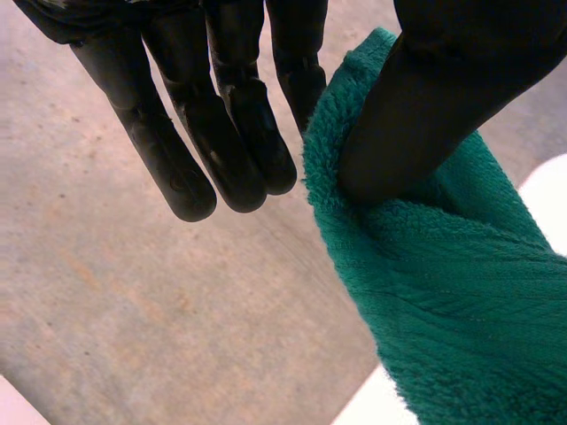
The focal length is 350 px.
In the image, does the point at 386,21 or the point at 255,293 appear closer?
the point at 255,293

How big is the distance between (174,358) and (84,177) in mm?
425

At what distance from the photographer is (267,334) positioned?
748mm

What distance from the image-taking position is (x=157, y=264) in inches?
28.86

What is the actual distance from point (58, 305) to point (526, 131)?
4.024 ft

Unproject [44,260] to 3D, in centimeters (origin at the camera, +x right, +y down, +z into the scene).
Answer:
(-48.4, 9.2, 69.6)

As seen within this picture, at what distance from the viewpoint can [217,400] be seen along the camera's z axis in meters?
0.710

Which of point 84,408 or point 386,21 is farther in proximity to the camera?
point 386,21

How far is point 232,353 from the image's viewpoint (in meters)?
0.729

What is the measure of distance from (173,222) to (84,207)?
0.602 ft

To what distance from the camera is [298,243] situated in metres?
0.792

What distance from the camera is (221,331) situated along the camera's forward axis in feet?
2.404

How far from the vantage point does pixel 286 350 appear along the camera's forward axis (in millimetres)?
750

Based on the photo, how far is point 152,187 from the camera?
0.757 meters

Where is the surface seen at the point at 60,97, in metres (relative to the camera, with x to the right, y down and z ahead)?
(-0.488, -0.257, 0.752)

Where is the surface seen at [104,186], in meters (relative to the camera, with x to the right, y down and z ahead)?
(-0.385, -0.062, 0.739)

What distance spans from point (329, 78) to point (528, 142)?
58.3 centimetres

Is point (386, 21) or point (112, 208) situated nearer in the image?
point (112, 208)

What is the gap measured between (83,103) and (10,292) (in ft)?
1.375

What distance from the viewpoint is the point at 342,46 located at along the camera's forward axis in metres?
0.898

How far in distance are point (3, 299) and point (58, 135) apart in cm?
35.0
